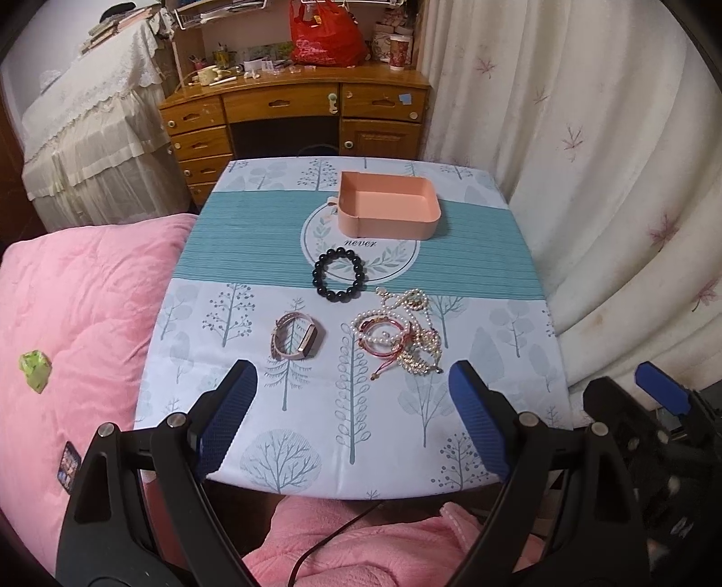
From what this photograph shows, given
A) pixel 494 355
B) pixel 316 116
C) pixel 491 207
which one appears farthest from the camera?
pixel 316 116

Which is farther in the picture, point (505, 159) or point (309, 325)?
point (505, 159)

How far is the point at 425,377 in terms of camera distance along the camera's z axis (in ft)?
1.146

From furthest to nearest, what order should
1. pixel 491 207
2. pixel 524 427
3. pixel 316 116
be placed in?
pixel 316 116 → pixel 491 207 → pixel 524 427

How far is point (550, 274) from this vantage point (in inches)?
17.11

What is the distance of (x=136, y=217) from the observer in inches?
47.37

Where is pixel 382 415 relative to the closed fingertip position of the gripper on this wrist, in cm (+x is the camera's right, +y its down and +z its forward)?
(3.6, 13.0, 19.1)

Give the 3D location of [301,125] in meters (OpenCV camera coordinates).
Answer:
(-0.276, -0.828, 1.261)

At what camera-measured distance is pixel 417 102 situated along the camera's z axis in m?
0.927

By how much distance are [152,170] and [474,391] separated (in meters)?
1.519

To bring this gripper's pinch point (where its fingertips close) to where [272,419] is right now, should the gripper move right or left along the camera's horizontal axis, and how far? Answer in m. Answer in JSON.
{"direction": "left", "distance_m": 0.103}

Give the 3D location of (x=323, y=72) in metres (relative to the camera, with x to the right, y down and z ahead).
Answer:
(-0.128, -0.881, 0.901)

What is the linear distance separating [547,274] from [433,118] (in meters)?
0.775

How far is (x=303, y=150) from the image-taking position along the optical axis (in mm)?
1403

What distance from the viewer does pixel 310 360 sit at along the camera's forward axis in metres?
0.359

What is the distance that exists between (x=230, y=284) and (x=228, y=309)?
45 millimetres

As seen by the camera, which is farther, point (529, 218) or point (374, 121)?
point (374, 121)

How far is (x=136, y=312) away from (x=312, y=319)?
1.626 feet

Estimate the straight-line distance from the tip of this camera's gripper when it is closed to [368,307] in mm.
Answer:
276

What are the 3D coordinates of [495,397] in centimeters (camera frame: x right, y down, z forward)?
(5.2, 4.1, 8.6)

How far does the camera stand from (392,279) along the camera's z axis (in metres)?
0.433

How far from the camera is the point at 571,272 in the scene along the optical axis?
0.360m

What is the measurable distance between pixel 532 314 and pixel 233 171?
2.322 ft

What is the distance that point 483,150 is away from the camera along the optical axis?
0.672 meters

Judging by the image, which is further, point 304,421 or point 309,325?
point 309,325

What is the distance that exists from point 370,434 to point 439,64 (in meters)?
1.158

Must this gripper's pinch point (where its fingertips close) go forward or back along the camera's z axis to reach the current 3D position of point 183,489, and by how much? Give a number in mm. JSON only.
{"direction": "back", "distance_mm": 86}
